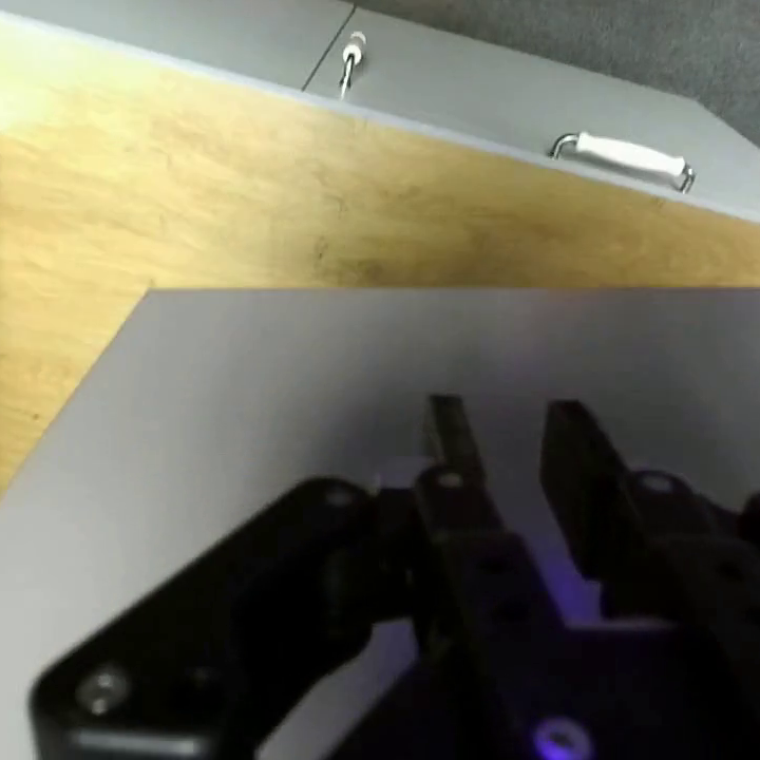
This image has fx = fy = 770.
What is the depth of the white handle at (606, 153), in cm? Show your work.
True size: about 13.8 cm
Endpoints: (557, 141), (694, 177)
Apparent size = sqrt((694 - 557)^2 + (177 - 141)^2) = 142 px
Distance = focal length * true size / apparent size = 770 * 13.8 / 142 = 74.8 cm
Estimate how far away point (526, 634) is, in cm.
8.4
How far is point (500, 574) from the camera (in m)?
0.096
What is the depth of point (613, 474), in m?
0.133
